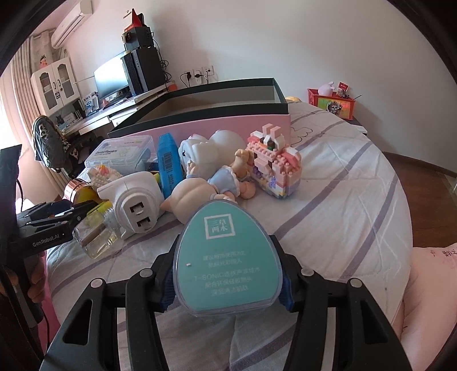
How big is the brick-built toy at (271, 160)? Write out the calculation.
True span ≈ 6.0 cm
Endpoints: (251, 133), (294, 191)
Span in the image = √((294 - 251)² + (191 - 133)²) = 72 px
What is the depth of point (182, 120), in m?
0.205
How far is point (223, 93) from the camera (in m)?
0.372
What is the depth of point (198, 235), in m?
0.091
